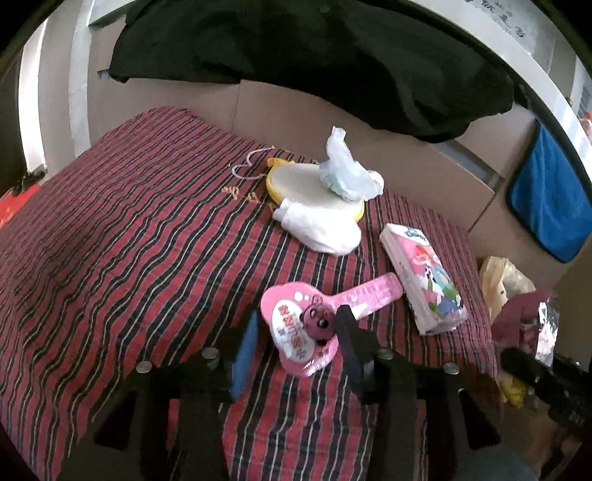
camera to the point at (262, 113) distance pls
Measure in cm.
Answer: 29.1 cm.
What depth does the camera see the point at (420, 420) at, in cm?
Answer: 10.3 cm.
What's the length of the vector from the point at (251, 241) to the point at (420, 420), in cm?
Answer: 18.5 cm.
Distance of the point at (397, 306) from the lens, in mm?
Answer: 167 mm.
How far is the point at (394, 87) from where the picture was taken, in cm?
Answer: 18.1 cm.
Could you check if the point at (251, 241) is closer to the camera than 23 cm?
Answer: Yes.
